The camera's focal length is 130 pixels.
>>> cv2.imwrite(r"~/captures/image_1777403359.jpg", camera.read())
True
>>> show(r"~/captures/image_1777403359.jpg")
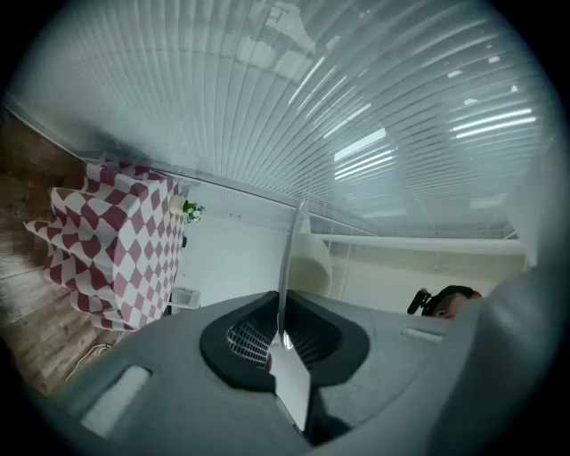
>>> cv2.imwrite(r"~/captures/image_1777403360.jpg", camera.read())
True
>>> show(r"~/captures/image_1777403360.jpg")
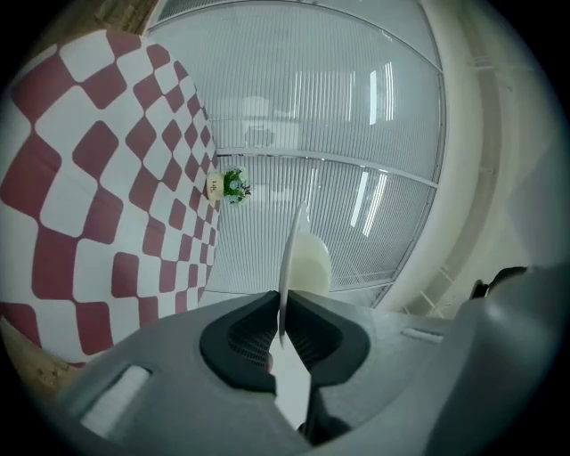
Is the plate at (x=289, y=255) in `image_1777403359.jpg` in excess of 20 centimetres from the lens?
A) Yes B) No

B) No

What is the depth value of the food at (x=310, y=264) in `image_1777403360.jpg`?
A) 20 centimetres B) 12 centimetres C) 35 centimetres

B) 12 centimetres

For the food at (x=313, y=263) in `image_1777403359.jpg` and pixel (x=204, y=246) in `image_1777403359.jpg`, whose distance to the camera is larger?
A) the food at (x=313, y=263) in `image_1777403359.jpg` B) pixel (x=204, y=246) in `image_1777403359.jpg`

B) pixel (x=204, y=246) in `image_1777403359.jpg`

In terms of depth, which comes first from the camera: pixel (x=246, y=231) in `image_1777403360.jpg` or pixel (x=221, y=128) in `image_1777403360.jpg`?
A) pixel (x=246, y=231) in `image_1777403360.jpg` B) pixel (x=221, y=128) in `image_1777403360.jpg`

B) pixel (x=221, y=128) in `image_1777403360.jpg`

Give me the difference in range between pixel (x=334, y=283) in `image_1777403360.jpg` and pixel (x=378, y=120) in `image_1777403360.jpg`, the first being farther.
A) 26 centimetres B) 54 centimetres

B) 54 centimetres

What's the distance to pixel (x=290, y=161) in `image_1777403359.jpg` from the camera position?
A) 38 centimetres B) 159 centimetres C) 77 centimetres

A) 38 centimetres

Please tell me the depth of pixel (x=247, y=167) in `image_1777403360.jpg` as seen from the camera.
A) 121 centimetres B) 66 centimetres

B) 66 centimetres

